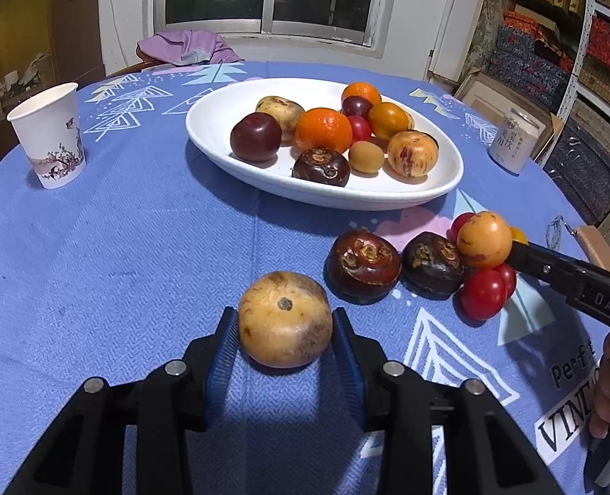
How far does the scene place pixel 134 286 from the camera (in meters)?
0.13

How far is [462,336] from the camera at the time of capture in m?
0.14

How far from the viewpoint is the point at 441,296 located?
0.533 feet

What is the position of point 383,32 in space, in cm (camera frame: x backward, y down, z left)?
(-108.5, -109.5, -42.7)

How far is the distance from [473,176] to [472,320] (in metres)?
0.21

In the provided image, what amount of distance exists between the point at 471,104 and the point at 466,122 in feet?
3.52

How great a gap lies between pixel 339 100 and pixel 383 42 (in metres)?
1.22

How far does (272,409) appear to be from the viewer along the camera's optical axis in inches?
4.20

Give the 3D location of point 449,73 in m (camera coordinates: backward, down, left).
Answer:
(-1.206, -0.978, -0.842)

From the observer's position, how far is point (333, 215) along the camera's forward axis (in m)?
0.20

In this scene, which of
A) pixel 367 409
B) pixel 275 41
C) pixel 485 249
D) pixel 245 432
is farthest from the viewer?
pixel 275 41

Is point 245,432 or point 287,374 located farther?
point 287,374

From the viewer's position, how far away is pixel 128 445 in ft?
0.27

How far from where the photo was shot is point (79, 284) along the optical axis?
0.408 feet

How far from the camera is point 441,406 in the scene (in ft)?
0.21

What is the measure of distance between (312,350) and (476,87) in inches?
64.28

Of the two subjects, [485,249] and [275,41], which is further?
[275,41]

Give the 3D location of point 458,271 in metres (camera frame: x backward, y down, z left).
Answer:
(-0.151, 0.014, -0.094)

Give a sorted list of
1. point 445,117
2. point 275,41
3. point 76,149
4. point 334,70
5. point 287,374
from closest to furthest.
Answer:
point 287,374, point 76,149, point 445,117, point 334,70, point 275,41

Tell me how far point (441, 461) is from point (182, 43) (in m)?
1.20

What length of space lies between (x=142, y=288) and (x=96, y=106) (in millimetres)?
370

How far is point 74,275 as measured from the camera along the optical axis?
127 millimetres

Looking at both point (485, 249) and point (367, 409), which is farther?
point (485, 249)
